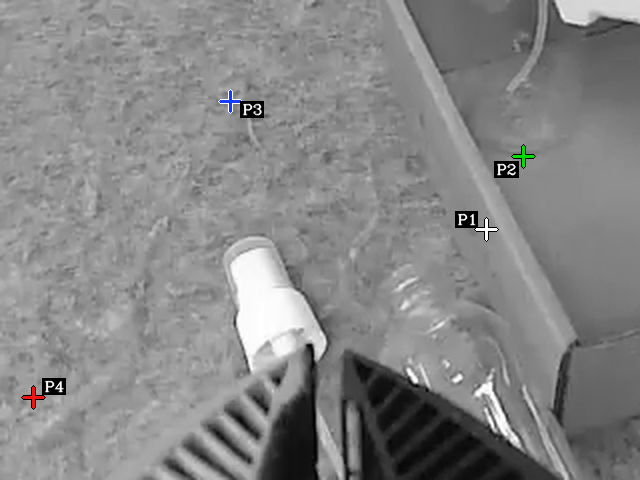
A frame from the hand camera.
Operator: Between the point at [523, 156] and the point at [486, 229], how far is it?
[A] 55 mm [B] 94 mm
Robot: B
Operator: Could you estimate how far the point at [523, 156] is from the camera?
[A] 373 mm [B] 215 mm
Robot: A
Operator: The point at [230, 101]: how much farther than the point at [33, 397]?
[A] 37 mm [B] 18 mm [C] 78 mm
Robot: C
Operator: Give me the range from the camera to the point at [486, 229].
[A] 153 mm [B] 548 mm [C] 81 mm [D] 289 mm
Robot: D
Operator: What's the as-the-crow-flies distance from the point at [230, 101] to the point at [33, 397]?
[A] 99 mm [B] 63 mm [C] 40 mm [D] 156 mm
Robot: D
